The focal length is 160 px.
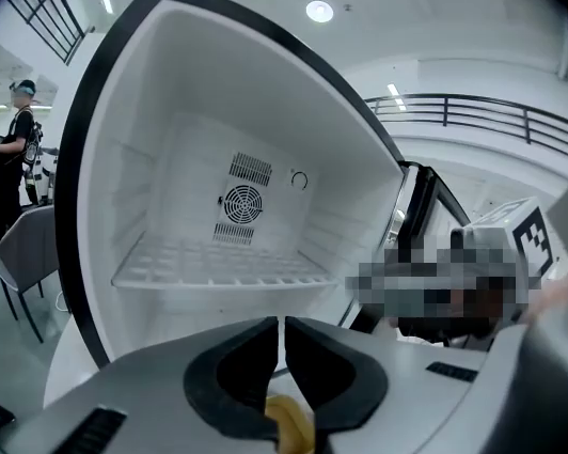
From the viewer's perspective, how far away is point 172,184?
0.248m

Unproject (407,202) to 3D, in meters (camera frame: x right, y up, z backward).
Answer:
(0.218, 0.046, -0.247)

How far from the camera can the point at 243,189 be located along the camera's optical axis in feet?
1.030

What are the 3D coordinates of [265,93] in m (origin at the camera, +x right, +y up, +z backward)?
(-0.020, 0.153, -0.156)

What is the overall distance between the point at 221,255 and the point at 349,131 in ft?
0.879

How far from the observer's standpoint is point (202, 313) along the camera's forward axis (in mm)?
303

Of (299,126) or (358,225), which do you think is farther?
(358,225)

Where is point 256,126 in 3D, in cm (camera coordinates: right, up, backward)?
(-4.7, 18.0, -26.1)

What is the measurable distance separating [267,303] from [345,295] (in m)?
0.223

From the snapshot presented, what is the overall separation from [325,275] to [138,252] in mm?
328

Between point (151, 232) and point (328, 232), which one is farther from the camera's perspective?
point (328, 232)

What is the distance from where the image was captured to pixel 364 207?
0.959 ft

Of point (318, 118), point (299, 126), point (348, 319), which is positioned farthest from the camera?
point (348, 319)

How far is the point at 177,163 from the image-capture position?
243 mm

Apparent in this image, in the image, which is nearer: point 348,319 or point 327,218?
point 348,319

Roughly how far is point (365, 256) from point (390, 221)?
7.8 cm

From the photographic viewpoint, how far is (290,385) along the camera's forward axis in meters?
0.247

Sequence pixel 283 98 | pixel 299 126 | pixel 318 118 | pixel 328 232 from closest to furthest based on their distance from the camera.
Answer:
1. pixel 283 98
2. pixel 318 118
3. pixel 299 126
4. pixel 328 232

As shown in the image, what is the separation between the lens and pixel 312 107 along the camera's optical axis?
0.160m

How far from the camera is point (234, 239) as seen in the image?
346mm

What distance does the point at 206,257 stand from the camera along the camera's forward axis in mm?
234

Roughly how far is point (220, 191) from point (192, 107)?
0.159 m

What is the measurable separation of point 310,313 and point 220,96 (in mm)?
443
